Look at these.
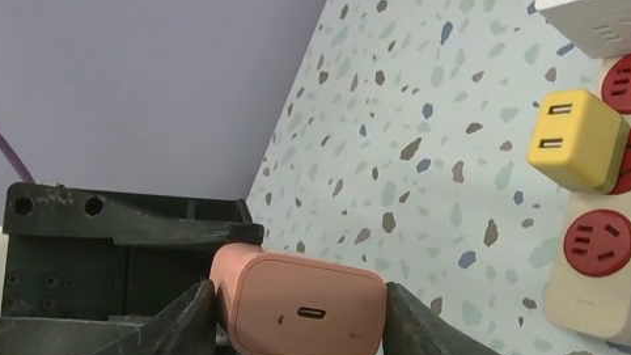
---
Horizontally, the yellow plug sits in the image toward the right.
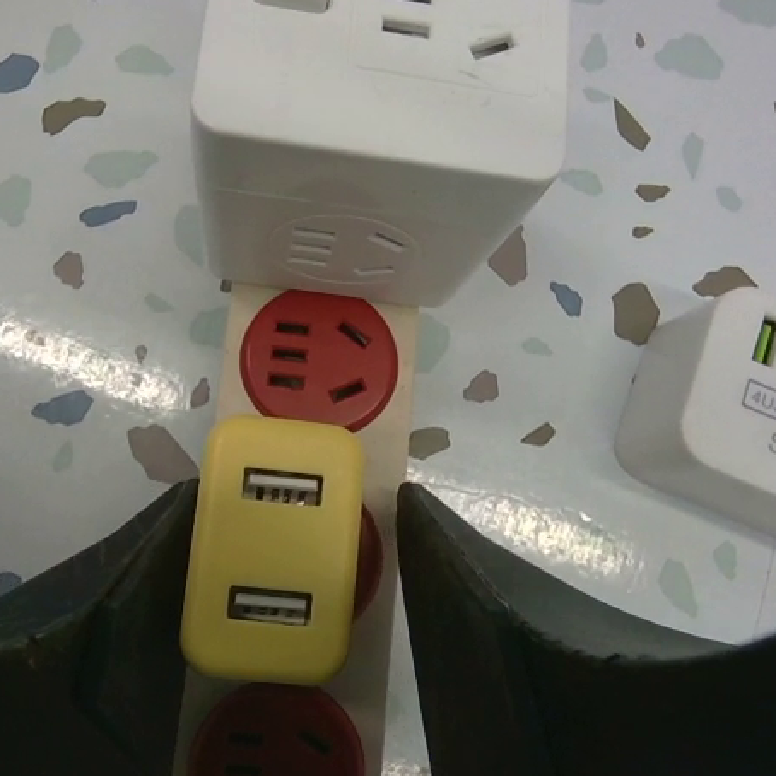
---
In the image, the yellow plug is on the left.
